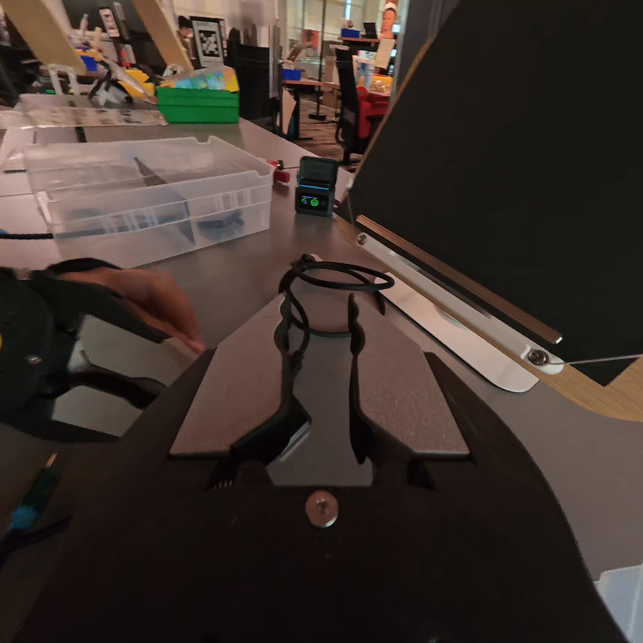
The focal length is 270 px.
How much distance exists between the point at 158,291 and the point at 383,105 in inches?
108.34

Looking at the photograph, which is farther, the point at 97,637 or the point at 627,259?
the point at 627,259

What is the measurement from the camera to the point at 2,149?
25.66 inches

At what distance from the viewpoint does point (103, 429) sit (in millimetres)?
154

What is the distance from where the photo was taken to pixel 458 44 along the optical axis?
10.15 inches

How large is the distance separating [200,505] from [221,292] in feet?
1.086

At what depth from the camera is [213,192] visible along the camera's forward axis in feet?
1.233

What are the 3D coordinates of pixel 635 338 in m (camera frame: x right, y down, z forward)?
(0.197, 0.010, 0.171)

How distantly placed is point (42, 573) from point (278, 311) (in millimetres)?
216

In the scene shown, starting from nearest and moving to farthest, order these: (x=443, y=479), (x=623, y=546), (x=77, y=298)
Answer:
(x=443, y=479) → (x=77, y=298) → (x=623, y=546)

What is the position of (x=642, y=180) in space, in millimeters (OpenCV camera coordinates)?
(206, -91, 175)

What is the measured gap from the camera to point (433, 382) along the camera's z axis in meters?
0.082

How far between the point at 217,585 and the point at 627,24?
37.2cm

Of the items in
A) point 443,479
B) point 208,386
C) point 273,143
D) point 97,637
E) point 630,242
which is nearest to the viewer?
point 97,637

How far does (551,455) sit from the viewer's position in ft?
0.788

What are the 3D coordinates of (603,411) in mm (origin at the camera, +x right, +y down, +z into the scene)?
(194, 61, 188)

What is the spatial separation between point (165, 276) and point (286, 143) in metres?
0.944

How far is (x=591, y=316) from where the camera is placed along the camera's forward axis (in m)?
0.184

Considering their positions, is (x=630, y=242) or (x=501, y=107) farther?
(x=501, y=107)

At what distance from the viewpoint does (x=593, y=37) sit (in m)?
0.202

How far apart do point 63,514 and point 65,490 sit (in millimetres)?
16

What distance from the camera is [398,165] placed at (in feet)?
0.925

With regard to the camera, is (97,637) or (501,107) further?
(501,107)
